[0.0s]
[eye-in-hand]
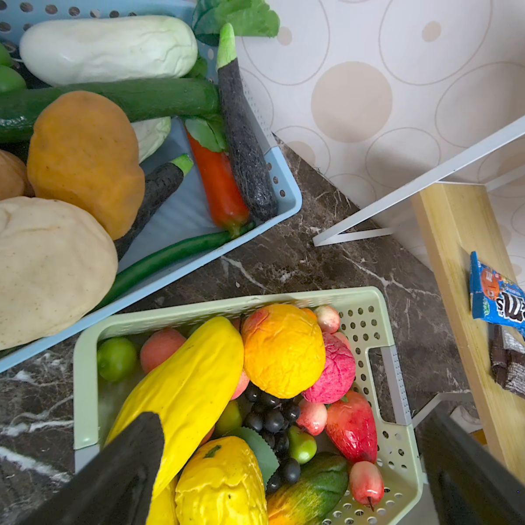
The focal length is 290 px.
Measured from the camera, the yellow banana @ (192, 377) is 0.20 m away.
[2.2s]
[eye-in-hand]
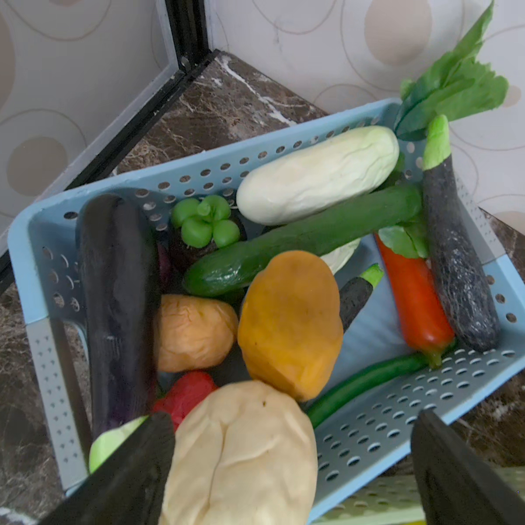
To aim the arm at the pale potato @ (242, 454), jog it 0.02 m left and 0.03 m down.
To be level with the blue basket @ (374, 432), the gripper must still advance 0.06 m.
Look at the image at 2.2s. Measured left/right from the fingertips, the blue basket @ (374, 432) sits 0.06 m right.
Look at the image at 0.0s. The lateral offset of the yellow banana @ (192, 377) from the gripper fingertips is 0.06 m left.
